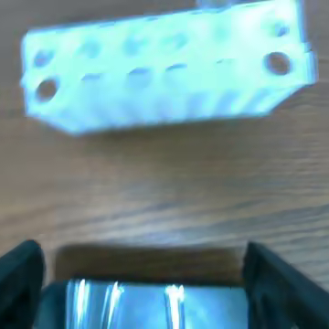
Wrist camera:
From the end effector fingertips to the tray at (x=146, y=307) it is 19.0 cm.
